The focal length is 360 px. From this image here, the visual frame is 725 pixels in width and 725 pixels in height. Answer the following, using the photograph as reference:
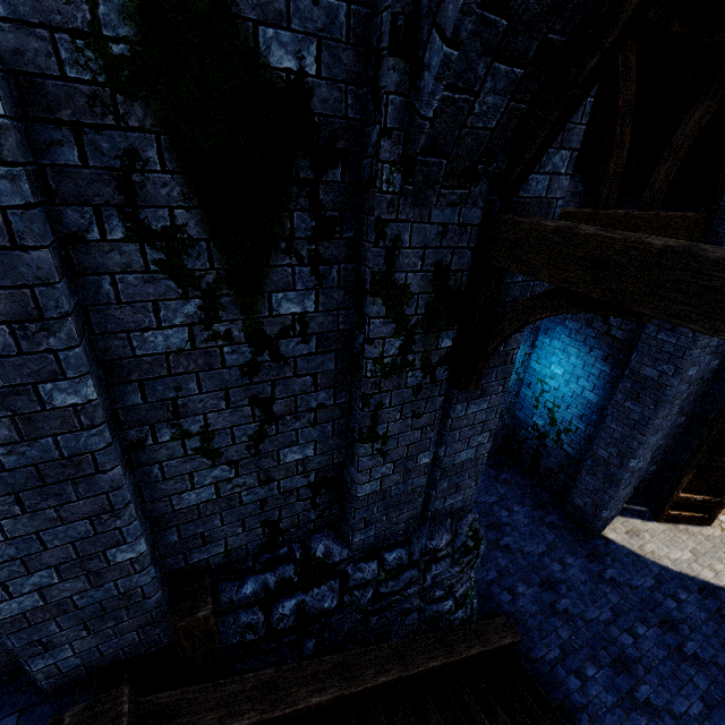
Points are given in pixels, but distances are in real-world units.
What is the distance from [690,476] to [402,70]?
10.4 m

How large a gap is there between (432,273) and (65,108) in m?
2.44

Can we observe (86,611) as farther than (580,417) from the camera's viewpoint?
No

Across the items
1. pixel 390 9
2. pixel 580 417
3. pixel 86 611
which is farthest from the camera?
pixel 580 417

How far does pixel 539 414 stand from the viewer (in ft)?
31.2

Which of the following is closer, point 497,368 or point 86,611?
point 86,611

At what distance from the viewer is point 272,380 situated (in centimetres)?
309

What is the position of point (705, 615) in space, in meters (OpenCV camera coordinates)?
(6.69, 4.95, 7.08)

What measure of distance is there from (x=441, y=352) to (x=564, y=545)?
749 centimetres

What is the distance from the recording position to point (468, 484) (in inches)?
188

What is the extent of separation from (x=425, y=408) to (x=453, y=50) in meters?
2.78

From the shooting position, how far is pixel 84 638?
10.0 feet

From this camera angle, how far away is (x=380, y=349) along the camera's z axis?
3.09 metres

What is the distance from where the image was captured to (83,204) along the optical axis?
2.04 meters

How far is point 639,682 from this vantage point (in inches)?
238

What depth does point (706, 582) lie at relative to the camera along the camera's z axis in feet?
25.2

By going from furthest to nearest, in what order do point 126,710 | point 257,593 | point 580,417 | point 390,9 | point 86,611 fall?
point 580,417 → point 257,593 → point 86,611 → point 126,710 → point 390,9

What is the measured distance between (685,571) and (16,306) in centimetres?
1173

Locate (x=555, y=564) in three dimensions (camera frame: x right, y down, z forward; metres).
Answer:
(4.17, 4.36, 7.82)

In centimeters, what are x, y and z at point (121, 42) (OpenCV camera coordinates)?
(-122, -162, 183)

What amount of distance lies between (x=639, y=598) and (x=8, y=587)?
9.88m

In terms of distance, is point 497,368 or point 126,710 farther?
point 497,368

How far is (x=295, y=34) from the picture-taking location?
2.12 metres
